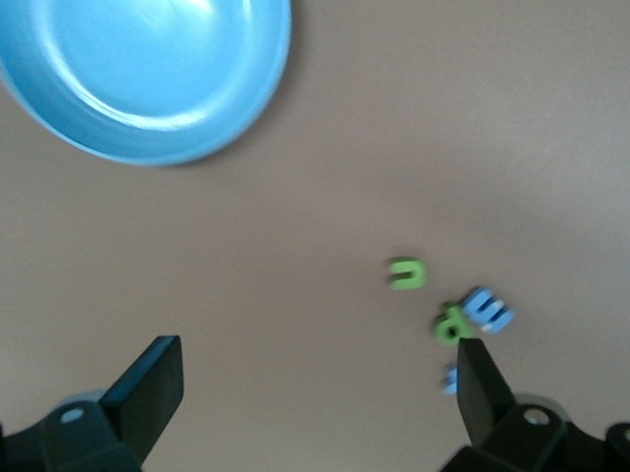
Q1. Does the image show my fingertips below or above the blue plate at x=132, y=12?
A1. In the image, the fingertips are below the blue plate at x=132, y=12.

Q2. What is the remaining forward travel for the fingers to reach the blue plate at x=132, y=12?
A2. Roughly 17.4 cm ahead of the tips.

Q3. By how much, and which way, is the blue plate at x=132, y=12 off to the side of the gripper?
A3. 14.1 cm left to line up with the blue plate at x=132, y=12.

